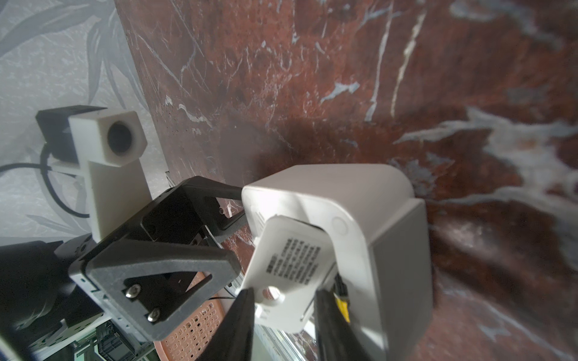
<question>Any idea how far the spot at pixel (x=286, y=109) is from the spot at pixel (x=72, y=165)? Give it in centimetres.</question>
<answer>14 cm</answer>
<question>How far away from the viewer does the spot at pixel (x=107, y=20) sit? Give it in centimetres.</question>
<answer>45 cm</answer>
<question>At what distance from the camera does the spot at pixel (x=59, y=188) appear? Give it in centimetres.</question>
<answer>50 cm</answer>
<question>Not the pixel distance, the real one: how far is the spot at pixel (x=212, y=192) from the spot at pixel (x=170, y=106)? Give it in centimetres.</question>
<answer>24 cm</answer>
